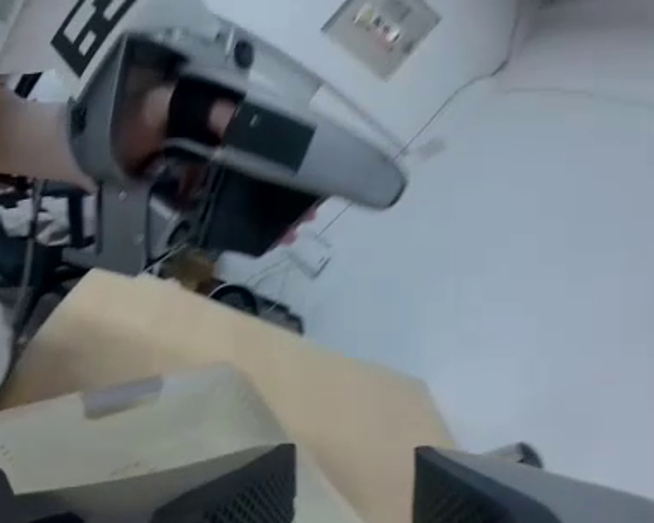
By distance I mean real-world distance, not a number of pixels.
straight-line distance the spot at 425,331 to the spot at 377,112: 1.34 m
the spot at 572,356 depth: 0.49 m
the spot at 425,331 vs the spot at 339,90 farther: The spot at 339,90
